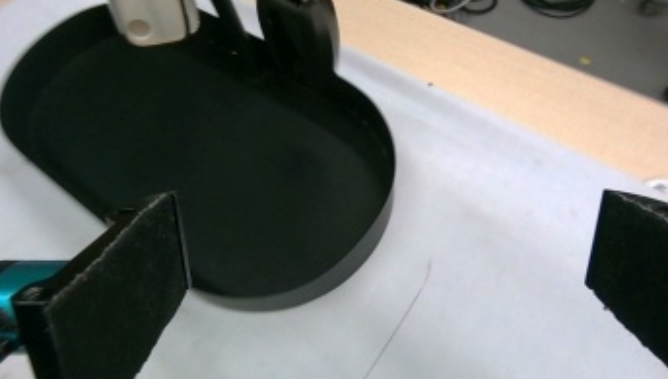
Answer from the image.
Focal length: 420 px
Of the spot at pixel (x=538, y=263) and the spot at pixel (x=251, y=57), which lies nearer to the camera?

Closer: the spot at pixel (x=538, y=263)

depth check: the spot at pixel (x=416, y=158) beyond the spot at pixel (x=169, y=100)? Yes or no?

no

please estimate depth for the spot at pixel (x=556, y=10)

Estimated at 1187 mm.

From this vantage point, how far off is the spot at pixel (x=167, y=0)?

Somewhere near 235 mm.

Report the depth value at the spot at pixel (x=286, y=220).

Around 249 mm.

